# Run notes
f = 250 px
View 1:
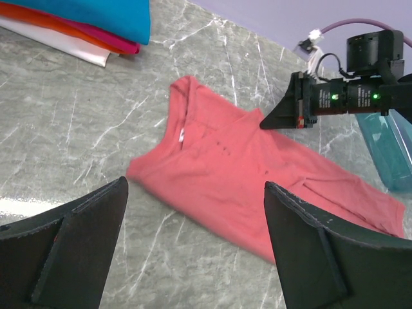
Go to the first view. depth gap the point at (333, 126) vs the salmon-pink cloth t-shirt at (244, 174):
0.194 m
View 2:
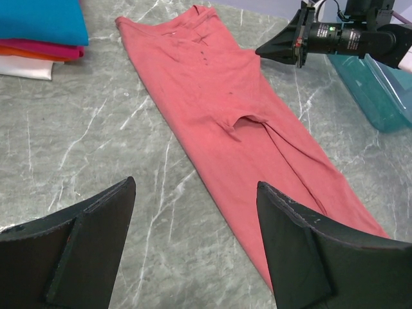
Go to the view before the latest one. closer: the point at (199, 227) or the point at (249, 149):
The point at (199, 227)
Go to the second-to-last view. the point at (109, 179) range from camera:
0.354 m
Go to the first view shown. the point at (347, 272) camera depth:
0.062 m
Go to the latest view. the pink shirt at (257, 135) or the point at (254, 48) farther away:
The point at (254, 48)
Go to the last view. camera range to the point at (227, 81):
0.501 m
